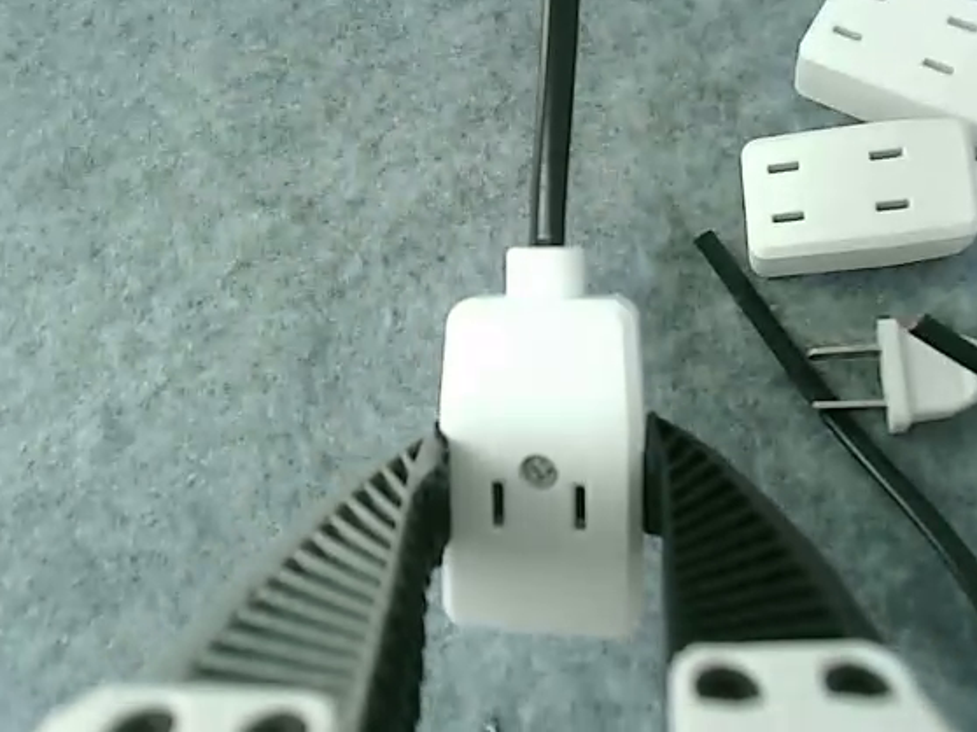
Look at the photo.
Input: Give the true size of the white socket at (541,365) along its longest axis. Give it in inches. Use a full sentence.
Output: The overall length of the white socket at (541,365) works out to 2.4in.
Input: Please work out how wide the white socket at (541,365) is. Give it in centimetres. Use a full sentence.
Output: The span of the white socket at (541,365) from edge to edge is 3.0cm.
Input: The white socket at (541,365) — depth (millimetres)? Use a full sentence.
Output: In this image, the depth of the white socket at (541,365) is roughly 122mm.
